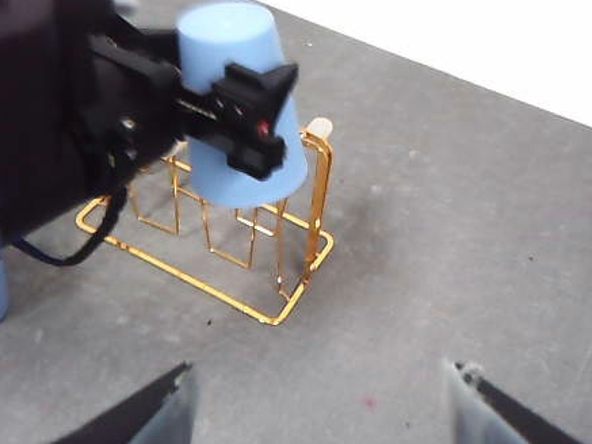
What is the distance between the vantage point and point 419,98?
807mm

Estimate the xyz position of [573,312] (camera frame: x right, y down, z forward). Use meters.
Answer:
(0.279, 0.090, 0.595)

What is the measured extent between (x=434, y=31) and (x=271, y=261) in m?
0.436

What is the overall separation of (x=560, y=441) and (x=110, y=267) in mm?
524

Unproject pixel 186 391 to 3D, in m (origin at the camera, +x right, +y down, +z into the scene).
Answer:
(-0.020, 0.032, 0.113)

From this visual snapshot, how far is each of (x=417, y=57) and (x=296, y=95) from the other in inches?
8.25

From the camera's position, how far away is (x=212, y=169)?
13.64 inches

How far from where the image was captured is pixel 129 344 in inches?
20.50

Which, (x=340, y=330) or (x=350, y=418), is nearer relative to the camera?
(x=350, y=418)

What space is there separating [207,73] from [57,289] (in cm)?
32.1

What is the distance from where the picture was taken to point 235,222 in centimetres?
62.8

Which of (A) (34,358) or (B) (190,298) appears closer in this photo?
(A) (34,358)

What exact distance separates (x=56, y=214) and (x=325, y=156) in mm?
234

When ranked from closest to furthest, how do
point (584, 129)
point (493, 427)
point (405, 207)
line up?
point (493, 427) → point (405, 207) → point (584, 129)

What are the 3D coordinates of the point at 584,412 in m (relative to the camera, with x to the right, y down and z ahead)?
(0.256, 0.169, 0.521)

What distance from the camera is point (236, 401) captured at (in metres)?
0.496

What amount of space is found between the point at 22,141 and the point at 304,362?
34.2 centimetres

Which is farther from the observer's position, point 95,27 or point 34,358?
point 34,358

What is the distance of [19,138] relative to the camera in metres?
0.241

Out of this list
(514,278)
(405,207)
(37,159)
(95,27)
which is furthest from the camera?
(405,207)

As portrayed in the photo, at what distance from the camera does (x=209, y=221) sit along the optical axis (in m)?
0.624

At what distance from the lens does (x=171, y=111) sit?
1.011 ft

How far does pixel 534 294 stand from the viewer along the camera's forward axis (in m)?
0.606
